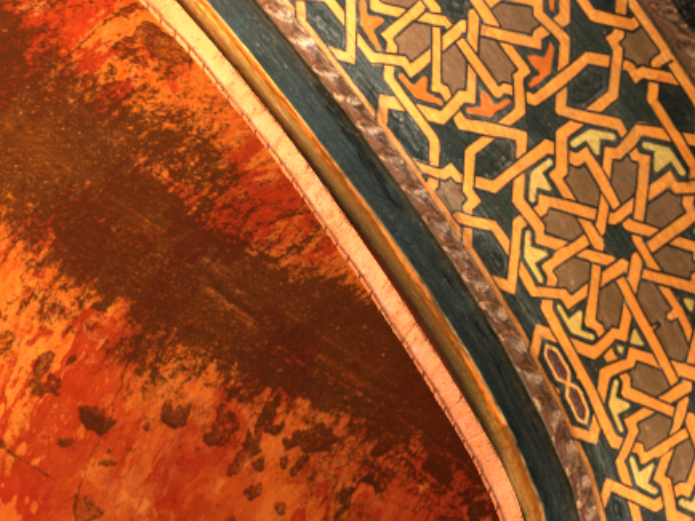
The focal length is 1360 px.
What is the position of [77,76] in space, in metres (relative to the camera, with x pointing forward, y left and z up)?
(5.03, 0.94, 0.63)

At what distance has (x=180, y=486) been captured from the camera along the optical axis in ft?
18.2

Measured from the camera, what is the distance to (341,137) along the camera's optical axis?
11.7 ft

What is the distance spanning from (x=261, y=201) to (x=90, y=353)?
866mm

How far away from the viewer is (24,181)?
5179 millimetres

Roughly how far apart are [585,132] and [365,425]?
292 cm

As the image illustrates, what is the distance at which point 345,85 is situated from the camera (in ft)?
11.5

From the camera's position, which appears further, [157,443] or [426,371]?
[157,443]

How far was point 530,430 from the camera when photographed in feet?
11.2

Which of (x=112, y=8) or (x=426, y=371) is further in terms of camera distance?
(x=112, y=8)

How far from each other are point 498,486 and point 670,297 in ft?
2.21

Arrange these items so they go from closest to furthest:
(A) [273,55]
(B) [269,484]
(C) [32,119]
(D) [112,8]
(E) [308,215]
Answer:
(A) [273,55]
(D) [112,8]
(C) [32,119]
(E) [308,215]
(B) [269,484]

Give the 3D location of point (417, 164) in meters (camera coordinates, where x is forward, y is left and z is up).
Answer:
(3.50, -0.17, 0.24)

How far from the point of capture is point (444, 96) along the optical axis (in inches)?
135

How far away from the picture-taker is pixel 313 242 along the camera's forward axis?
5.53 meters

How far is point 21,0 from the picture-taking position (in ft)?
15.8

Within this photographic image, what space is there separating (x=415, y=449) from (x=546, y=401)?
109 inches

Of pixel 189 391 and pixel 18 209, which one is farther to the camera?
pixel 189 391

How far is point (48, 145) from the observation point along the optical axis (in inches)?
203

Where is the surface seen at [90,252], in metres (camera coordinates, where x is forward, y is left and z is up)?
(5.34, 0.95, 0.02)

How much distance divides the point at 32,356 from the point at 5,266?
0.34 meters

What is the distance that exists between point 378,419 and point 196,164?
145 cm

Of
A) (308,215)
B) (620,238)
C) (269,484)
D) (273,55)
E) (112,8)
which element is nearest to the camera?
(620,238)
